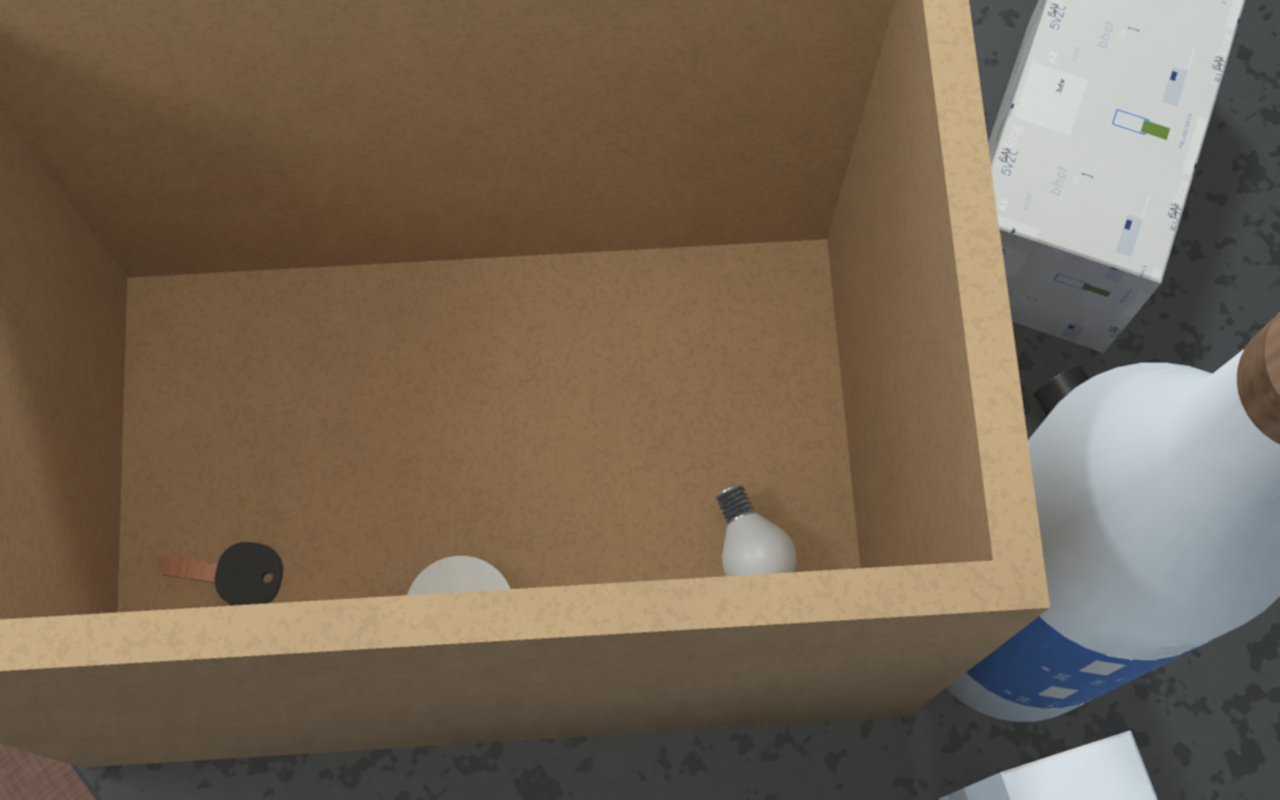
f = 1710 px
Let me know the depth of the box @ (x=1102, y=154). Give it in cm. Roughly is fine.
61 centimeters

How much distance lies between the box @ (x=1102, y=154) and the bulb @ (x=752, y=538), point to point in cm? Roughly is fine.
18 centimeters

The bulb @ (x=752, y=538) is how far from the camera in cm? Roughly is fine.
61 centimeters

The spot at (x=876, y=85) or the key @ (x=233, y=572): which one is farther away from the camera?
the key @ (x=233, y=572)

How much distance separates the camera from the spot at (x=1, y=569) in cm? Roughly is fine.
51 centimeters

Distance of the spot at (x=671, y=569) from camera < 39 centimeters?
nope

